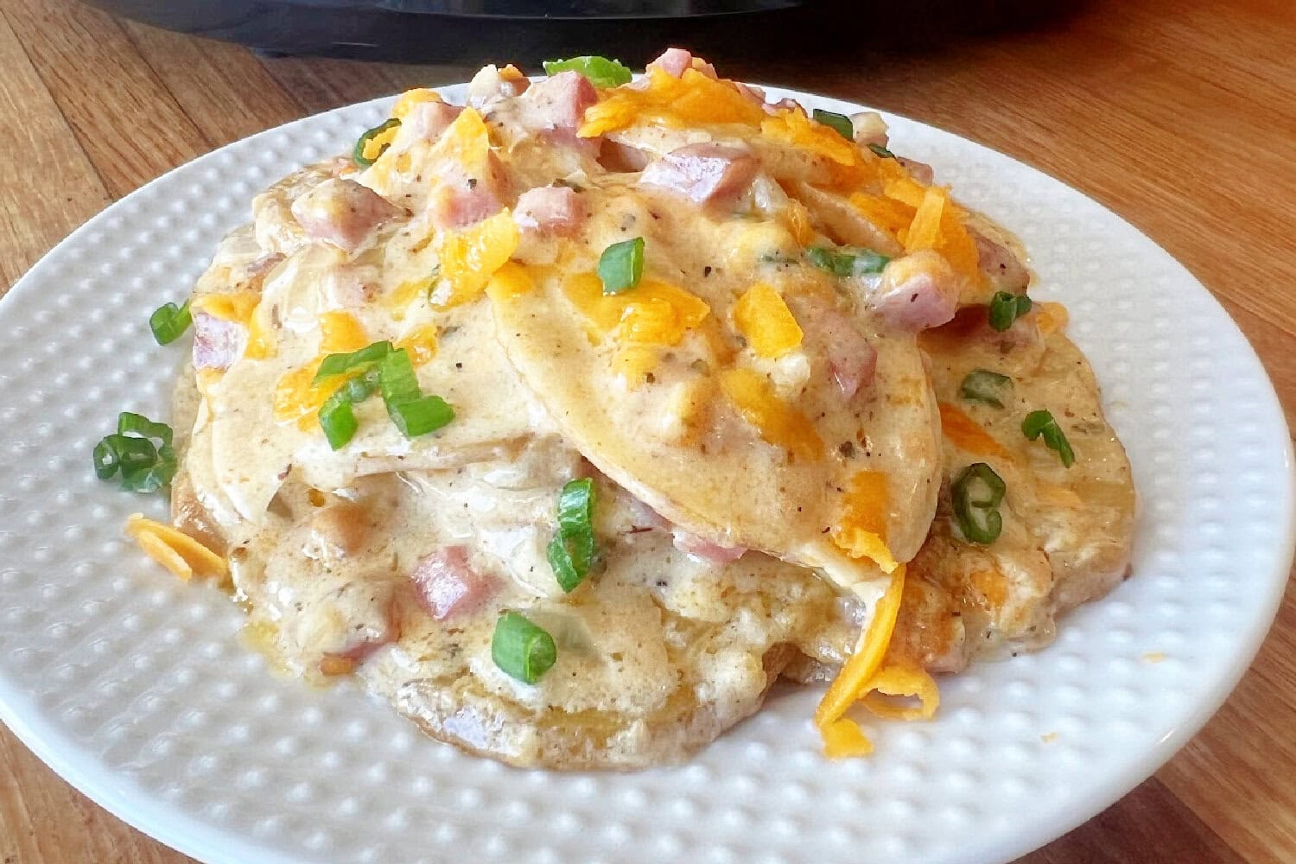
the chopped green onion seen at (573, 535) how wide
roughly 0.6 cm
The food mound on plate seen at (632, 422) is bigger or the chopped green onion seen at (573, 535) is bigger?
the food mound on plate
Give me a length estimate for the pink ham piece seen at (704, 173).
roughly 1.9 cm
